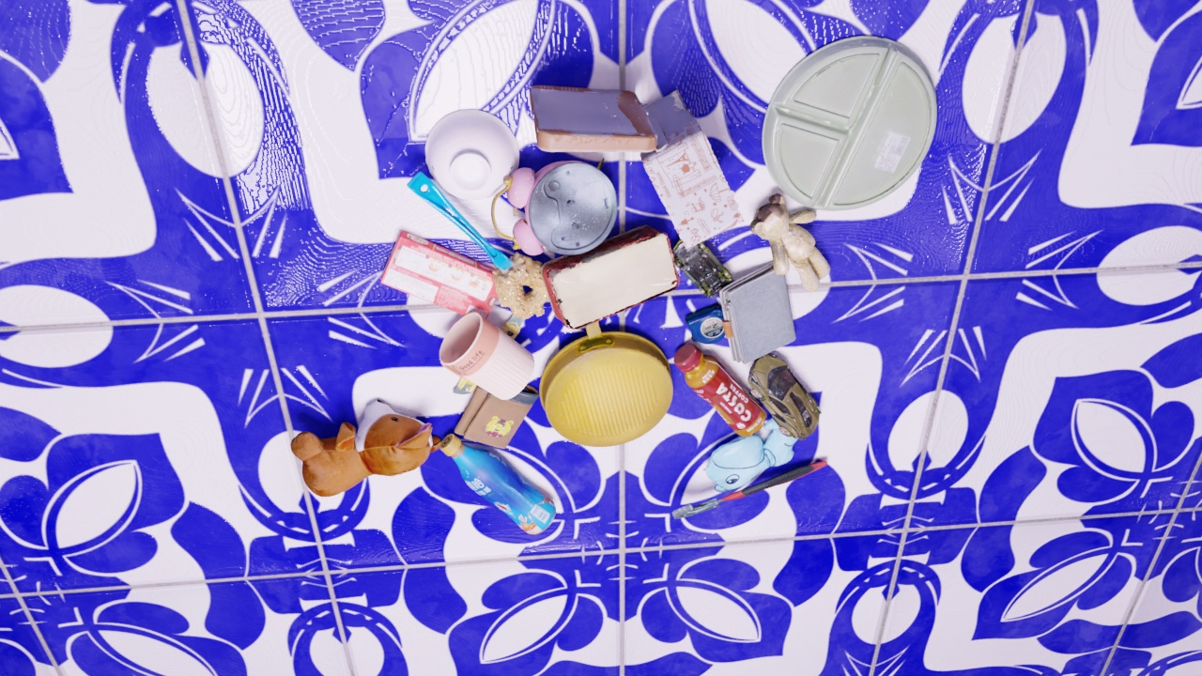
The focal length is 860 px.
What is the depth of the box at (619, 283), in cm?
112.6
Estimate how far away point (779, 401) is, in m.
1.270
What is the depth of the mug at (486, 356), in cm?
119.3
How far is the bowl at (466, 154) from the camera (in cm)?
106.4
